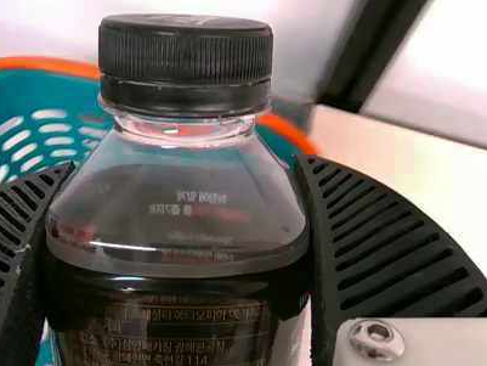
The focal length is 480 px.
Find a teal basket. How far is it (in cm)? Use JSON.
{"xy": [10, 124], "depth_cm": 39.1}
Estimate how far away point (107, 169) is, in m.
0.103
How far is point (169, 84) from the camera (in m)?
0.093
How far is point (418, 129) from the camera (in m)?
0.455
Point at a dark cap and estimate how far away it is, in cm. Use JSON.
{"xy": [169, 65], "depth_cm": 9.2}
